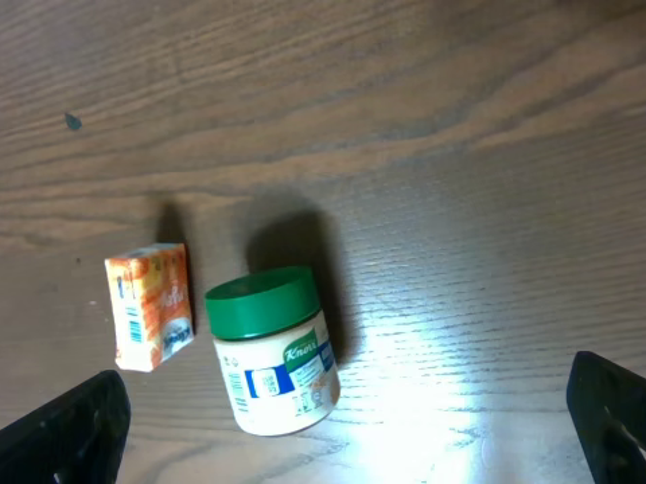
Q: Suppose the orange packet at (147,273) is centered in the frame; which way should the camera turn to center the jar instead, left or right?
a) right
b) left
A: a
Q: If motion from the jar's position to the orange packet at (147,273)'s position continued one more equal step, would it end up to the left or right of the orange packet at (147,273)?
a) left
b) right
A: a
